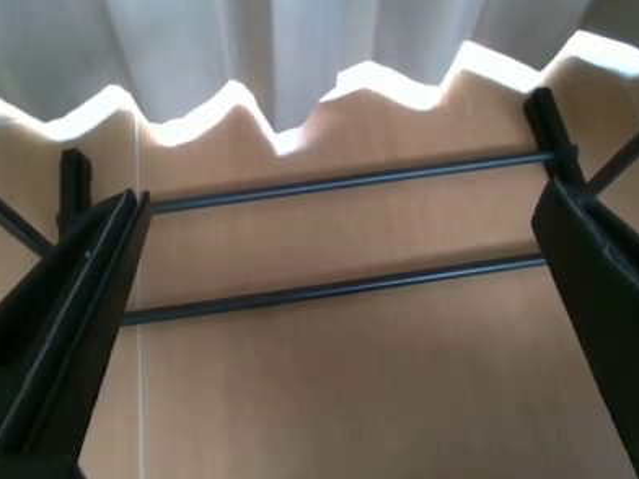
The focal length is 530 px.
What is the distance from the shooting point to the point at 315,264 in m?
0.780

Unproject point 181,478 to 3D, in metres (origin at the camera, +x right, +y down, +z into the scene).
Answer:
(-0.175, 0.304, 0.675)

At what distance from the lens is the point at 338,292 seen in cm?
75.6

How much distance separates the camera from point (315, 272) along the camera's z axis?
0.776m

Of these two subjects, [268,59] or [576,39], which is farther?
[576,39]

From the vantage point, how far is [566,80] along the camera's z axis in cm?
91.9

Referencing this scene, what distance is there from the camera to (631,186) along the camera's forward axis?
83.9 cm

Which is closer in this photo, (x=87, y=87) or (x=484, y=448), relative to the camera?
(x=484, y=448)

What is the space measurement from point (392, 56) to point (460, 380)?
502 mm

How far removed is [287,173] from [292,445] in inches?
15.81

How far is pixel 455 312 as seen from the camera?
2.485 feet

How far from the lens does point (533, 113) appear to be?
2.875ft

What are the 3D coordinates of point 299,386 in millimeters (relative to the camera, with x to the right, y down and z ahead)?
(-28, 197, 717)

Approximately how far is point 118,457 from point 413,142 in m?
0.631

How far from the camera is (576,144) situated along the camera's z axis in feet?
2.846

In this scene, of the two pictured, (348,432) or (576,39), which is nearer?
(348,432)

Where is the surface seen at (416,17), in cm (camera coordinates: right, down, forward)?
(13.8, -31.8, 75.3)

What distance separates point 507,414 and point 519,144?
425mm

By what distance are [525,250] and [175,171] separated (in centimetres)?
55.0

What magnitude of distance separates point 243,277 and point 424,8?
1.501 ft

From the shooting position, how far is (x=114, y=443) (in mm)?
688
